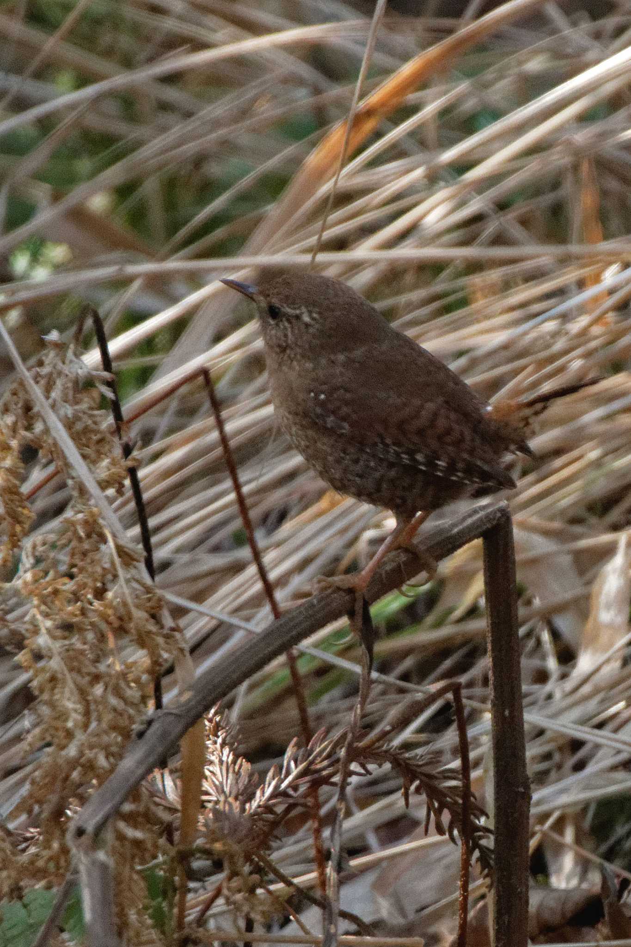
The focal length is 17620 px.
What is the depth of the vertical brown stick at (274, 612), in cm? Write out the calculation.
Opposite edges: (202, 367), (324, 888)
Physical size ≈ 11.7 cm
Size in pixels = √((324 − 202)² + (888 − 367)²) = 535 px
Depth = focal length × physical size / size in pixels = 17620 × 11.7 / 535 = 385.3 cm
